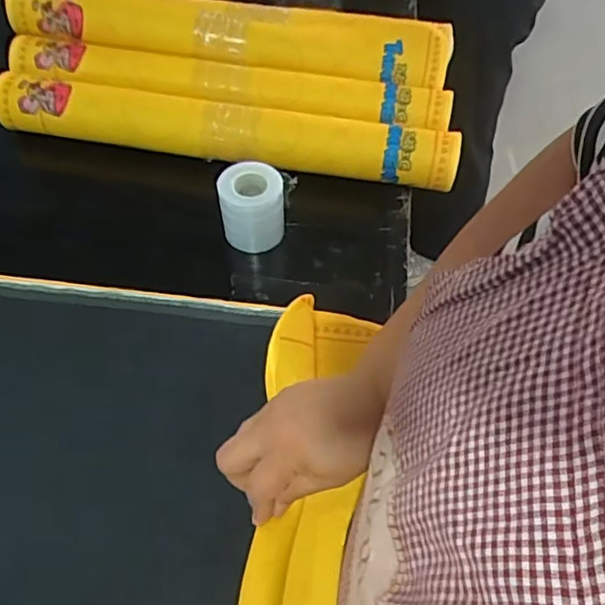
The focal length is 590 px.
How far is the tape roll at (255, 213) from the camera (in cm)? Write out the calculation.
Edge pixels: (250, 161), (250, 254)
Actual size ≈ 9.4 cm
Size in the image = 254 − 161 = 93 px
Depth = focal length × actual size / size in the image = 590 × 9.4 / 93 = 59.6 cm
